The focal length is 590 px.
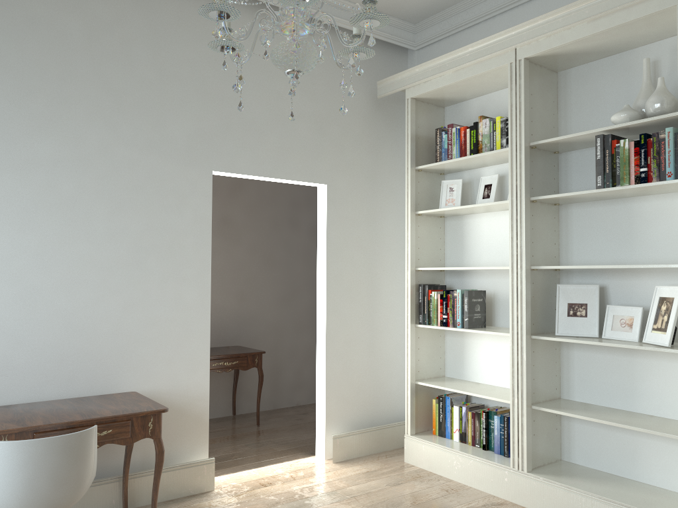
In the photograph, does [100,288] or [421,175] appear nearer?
[100,288]

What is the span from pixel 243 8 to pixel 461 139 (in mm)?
1728

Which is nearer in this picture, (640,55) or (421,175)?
(640,55)

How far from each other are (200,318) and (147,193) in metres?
0.84

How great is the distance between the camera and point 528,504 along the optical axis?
3.36m

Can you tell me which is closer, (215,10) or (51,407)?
(215,10)

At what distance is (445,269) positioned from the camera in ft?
13.2

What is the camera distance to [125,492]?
3.27 metres

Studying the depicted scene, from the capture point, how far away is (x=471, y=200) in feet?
14.0

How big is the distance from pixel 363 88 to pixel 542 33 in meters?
1.54

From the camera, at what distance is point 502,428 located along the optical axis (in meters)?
3.72

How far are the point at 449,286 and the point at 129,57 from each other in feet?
8.79

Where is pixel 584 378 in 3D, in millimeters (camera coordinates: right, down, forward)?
(1476, 745, 3524)

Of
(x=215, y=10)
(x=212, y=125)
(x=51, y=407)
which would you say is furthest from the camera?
(x=212, y=125)

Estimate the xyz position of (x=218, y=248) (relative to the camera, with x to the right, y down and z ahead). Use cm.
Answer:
(-114, -5, 554)

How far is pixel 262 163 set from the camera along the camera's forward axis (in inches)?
158

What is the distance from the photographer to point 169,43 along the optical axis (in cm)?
364

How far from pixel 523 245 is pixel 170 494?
2.55 metres

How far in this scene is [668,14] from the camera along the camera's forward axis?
2901mm

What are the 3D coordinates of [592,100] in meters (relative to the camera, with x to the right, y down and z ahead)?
(1.52, -0.92, 3.54)

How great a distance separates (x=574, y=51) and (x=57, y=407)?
3410 millimetres

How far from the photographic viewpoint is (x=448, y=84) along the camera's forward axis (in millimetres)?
3983

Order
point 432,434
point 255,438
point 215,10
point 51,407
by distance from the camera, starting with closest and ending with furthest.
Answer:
point 215,10
point 51,407
point 432,434
point 255,438
